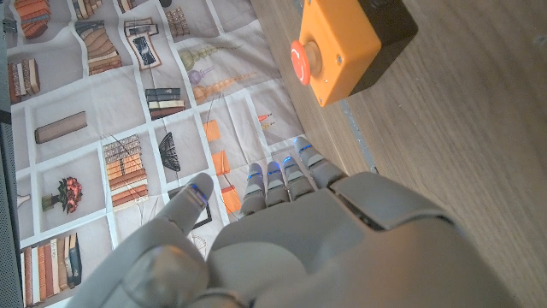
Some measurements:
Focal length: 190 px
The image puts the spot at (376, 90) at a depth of 216 millimetres.
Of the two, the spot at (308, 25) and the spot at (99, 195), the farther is the spot at (99, 195).
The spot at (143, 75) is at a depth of 605 millimetres.
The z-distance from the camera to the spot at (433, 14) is 134 millimetres.
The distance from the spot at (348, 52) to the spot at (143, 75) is 670 millimetres.
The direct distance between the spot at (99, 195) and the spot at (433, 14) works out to 733 millimetres.
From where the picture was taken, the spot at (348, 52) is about 147 millimetres away.
